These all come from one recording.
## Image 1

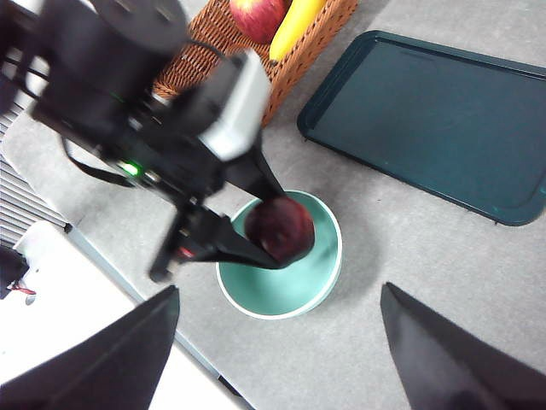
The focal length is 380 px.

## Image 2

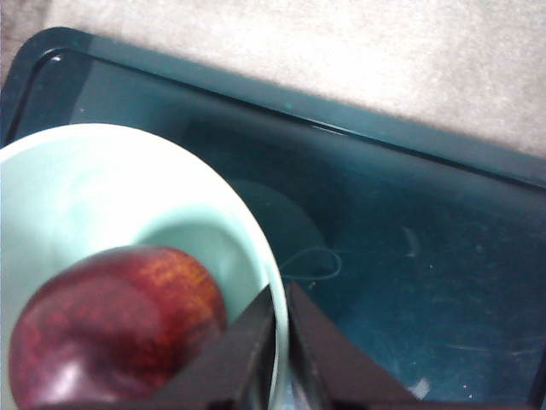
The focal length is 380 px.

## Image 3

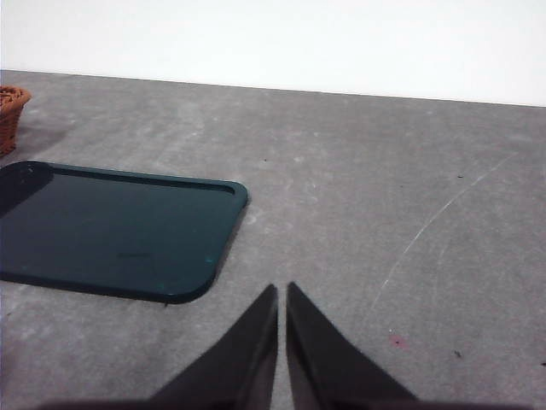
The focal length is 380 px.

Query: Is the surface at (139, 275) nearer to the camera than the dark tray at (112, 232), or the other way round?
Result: The surface at (139, 275)
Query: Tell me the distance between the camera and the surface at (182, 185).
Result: 40.2 centimeters
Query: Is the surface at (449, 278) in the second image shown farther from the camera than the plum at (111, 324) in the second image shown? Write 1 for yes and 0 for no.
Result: 1
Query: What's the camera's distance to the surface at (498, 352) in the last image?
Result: 24.5 centimeters
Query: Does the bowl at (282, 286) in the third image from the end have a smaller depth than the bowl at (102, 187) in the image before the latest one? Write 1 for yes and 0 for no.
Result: 0
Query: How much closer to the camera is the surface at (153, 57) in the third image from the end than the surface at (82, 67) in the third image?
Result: 56.0 centimeters
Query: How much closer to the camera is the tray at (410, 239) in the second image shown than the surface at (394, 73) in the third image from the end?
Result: 29.9 centimeters
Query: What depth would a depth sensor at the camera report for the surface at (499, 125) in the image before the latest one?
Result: 14.3 centimeters
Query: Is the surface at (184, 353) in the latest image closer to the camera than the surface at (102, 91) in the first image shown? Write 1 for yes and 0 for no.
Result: 0
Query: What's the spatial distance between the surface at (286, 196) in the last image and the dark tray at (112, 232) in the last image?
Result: 16.7 centimeters
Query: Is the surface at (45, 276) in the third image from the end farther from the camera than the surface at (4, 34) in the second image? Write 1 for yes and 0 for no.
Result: 1
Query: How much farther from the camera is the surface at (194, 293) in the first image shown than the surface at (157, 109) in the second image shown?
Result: 24.7 centimeters
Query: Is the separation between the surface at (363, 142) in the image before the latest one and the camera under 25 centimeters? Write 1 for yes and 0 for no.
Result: 1
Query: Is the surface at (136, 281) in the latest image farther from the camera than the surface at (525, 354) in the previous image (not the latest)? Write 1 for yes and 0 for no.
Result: 1
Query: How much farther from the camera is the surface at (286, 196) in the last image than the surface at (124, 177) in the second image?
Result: 25.8 centimeters
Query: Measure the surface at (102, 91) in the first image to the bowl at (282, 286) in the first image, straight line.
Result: 25.6 centimeters
